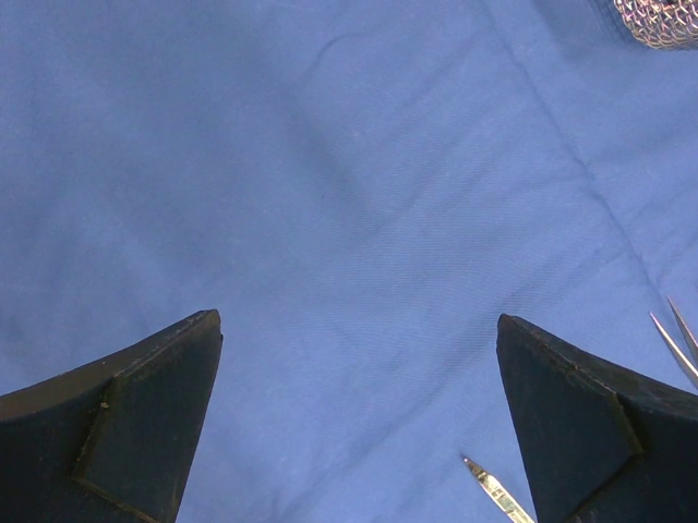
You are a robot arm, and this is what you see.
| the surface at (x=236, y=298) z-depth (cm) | 25.6 |
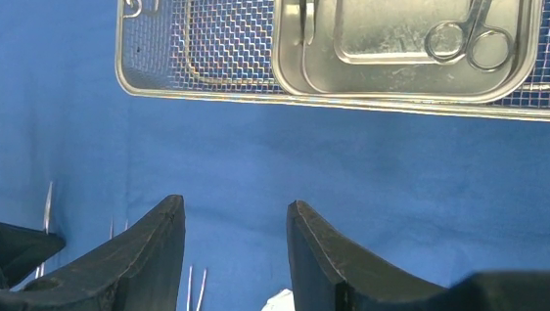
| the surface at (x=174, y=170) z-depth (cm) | 40.0 |
